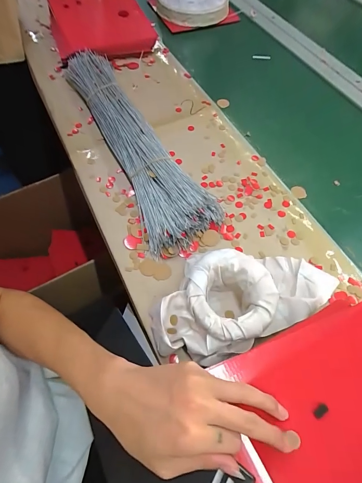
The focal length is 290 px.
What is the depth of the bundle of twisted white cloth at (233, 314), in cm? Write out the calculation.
Edges: (160, 355), (318, 268)
Real span ≈ 25.2 cm
Span in the image = √((318 - 160)² + (355 - 268)²) = 180 px
Depth = focal length × real span / span in the image = 290 × 25.2 / 180 = 40.6 cm
